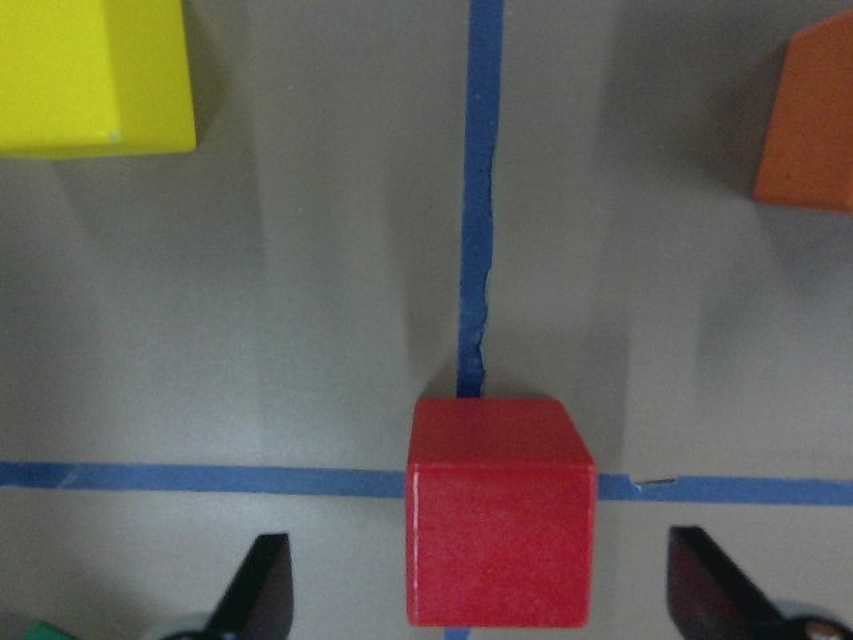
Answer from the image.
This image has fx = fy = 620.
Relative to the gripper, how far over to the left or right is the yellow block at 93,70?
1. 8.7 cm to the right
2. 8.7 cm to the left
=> 2. 8.7 cm to the left
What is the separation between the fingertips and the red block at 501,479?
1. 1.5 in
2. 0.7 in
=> 2. 0.7 in
